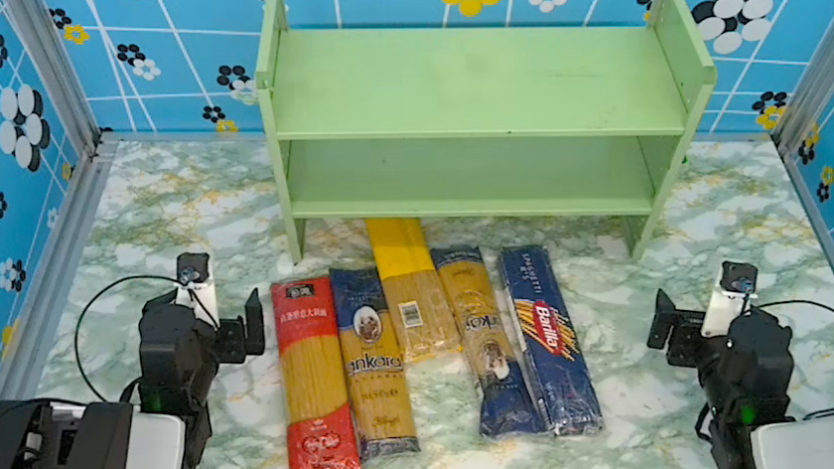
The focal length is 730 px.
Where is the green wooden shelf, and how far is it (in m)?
(524, 123), 0.859 m
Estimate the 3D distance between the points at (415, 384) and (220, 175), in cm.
47.4
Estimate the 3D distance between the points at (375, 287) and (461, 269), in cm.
12.2
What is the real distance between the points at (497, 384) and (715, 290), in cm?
27.8
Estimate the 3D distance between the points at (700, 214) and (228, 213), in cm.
72.7
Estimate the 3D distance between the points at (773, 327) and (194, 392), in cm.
59.9
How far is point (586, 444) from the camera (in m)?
0.895
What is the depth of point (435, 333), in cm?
95.6
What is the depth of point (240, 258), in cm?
107.9
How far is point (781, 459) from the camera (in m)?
0.650
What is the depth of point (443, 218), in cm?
111.4
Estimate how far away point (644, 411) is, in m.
0.924
